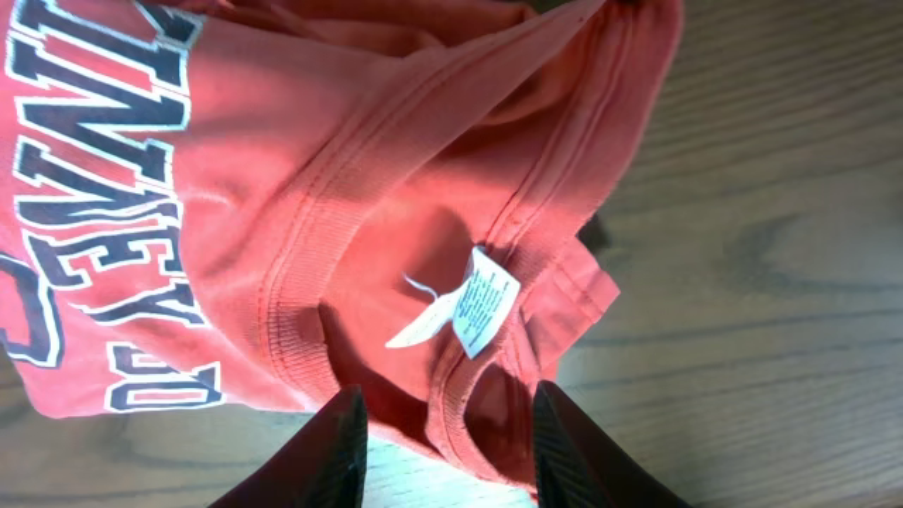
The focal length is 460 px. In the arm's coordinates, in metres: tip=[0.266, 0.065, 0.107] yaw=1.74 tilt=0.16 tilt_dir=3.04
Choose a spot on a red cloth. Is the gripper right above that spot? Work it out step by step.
Red cloth: at (284, 161)
Where the gripper would land: (440, 317)
Error right in the image ≈ -0.040 m
Error up in the image ≈ 0.049 m
Image right, in the arm's axes = (cos(yaw), sin(yaw)) = (cos(1.74), sin(1.74)) = (-0.168, 0.986)
Image up, in the arm's axes = (-sin(yaw), cos(yaw)) = (-0.986, -0.168)
Move = error right × image right + error up × image up = -0.040 × (-0.168, 0.986) + 0.049 × (-0.986, -0.168) = (-0.042, -0.048) m
New position = tip + move = (0.266, 0.065) + (-0.042, -0.048) = (0.224, 0.017) m
Length of the move = √((-0.042)² + (-0.048)²) = 0.064 m
Lined up (within 0.02 m)? 0.064 ≥ 0.02, so no
